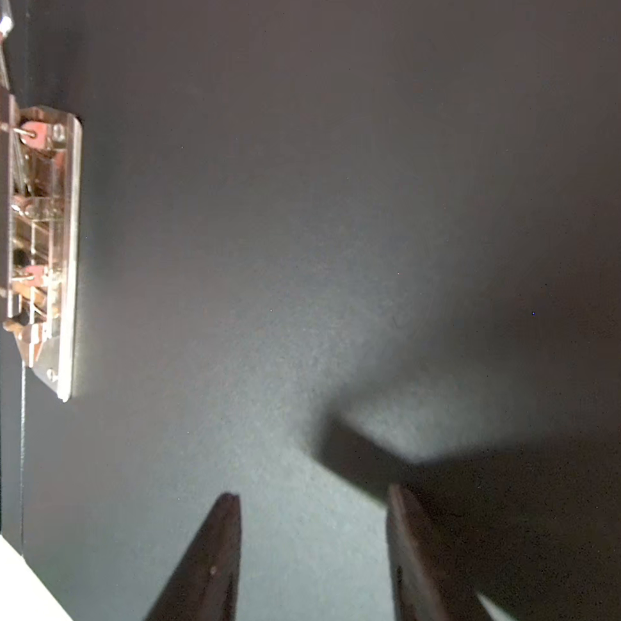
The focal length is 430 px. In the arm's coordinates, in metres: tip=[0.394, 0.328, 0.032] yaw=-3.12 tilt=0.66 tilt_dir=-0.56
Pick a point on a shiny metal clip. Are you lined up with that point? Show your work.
Shiny metal clip: at (29, 221)
Where the gripper would land if lowered straight down: (332, 486)
Error right in the image ≈ -0.107 m
Error up in the image ≈ 0.059 m
Image right, in the arm's axes = (cos(yaw), sin(yaw)) = (cos(-3.12), sin(-3.12)) = (-1.000, -0.022)
Image up, in the arm's axes = (-sin(yaw), cos(yaw)) = (0.022, -1.000)
Move = error right × image right + error up × image up = -0.107 × (-1.000, -0.022) + 0.059 × (0.022, -1.000) = (0.108, -0.057) m
Goal = tip + move = (0.394, 0.328) + (0.108, -0.057) = (0.502, 0.271) m
Length of the move = √(0.108² + (-0.057)²) = 0.122 m
Lined up (within 0.02 m)? 0.122 ≥ 0.02, so no
